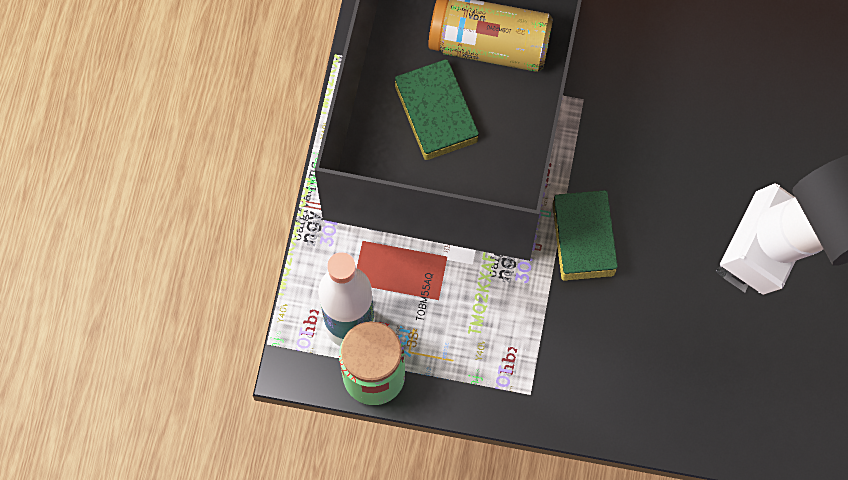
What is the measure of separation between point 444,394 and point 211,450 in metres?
0.953

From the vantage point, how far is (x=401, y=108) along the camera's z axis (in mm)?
2091

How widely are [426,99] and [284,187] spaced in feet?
3.141

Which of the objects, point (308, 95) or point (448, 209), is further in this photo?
point (308, 95)

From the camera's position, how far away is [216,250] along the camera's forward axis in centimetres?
294.5

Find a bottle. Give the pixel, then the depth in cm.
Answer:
(344, 297), 183.5 cm

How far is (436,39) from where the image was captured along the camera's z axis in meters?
2.064

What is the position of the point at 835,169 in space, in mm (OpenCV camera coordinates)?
(381, -65, 1535)

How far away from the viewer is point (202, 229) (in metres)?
2.958

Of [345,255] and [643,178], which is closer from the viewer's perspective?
[345,255]

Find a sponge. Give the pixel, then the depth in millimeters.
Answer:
[584,235], 2004 millimeters

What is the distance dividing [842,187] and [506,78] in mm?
659

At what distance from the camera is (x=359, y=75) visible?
209.3 centimetres

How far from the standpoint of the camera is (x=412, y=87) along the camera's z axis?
6.790 ft

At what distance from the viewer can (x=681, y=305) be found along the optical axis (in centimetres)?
201.2

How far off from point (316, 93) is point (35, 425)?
0.777 metres

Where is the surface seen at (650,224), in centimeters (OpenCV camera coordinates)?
(27.9, -1.9, 204.6)

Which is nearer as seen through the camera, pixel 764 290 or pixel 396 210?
pixel 764 290

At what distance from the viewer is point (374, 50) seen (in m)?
2.116
